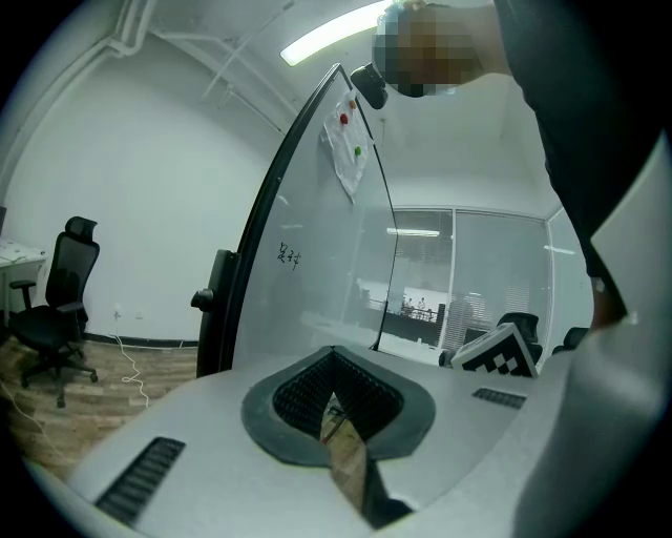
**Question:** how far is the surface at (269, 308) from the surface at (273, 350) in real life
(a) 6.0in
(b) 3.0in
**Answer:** b

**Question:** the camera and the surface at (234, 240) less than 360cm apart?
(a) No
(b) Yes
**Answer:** b

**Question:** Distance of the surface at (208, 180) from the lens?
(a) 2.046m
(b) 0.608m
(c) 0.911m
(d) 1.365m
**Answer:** d

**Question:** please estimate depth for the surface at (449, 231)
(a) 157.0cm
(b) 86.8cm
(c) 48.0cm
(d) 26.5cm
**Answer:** a

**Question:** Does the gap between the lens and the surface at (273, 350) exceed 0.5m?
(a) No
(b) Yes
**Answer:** a

